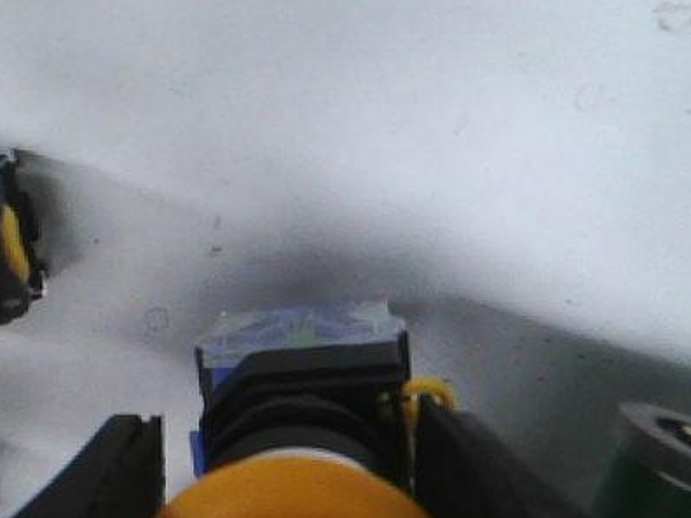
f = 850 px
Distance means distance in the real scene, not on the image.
Point (417, 367) and point (128, 382) sit about 67 millimeters from each other.
The camera is separated from point (588, 386) by 204 millimeters.
From where the picture was taken, point (585, 504) is about 210 millimeters away.
The distance between the lens and point (585, 279) is 199 millimeters.
The depth of point (417, 367) is 198 millimeters.
